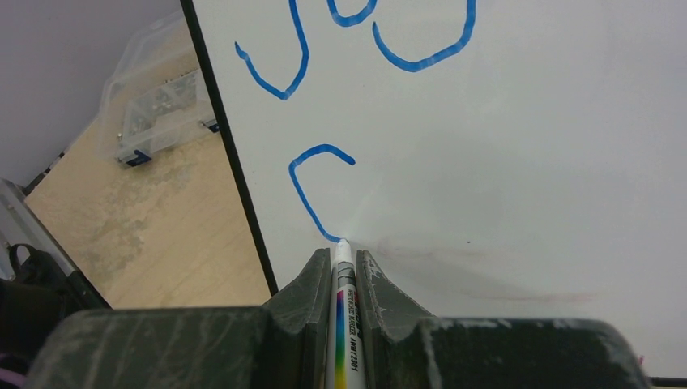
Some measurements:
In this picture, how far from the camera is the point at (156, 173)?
41.5 centimetres
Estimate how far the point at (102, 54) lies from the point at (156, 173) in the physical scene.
27.7 centimetres
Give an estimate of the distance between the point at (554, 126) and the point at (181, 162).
38.7 centimetres
